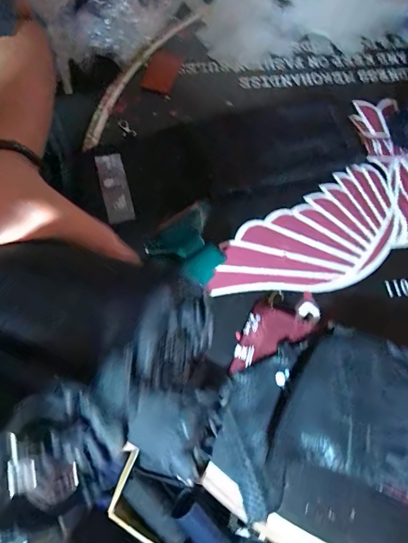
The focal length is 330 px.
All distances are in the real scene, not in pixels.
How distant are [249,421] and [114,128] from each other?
0.45m

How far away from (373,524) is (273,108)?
22.23 inches

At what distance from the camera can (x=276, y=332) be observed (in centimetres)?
40.7

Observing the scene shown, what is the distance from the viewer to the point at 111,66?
82.7cm

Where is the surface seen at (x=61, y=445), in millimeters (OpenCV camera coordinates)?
(-60, 73, 142)

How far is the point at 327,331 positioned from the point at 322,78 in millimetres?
446

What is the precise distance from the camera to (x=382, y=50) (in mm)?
580

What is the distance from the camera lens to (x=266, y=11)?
0.58 meters

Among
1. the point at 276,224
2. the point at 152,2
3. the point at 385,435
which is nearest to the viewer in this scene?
the point at 385,435

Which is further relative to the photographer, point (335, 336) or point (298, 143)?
point (298, 143)

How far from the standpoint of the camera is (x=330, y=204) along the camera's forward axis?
478 millimetres

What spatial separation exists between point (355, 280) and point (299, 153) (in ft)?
0.70

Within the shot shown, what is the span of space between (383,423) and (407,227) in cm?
27.0

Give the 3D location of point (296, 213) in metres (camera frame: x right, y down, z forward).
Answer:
(0.132, -0.085, 0.468)

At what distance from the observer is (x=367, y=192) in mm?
486

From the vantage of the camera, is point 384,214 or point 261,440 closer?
point 261,440

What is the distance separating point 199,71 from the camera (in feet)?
1.82

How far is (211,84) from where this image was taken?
55.1cm

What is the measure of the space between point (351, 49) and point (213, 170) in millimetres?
368

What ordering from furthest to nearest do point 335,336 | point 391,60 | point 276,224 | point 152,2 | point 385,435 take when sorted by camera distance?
point 152,2, point 391,60, point 276,224, point 335,336, point 385,435

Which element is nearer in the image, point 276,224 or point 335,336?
point 335,336

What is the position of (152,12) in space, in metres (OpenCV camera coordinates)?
(-0.133, -0.663, 0.789)

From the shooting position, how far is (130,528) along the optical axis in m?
0.64
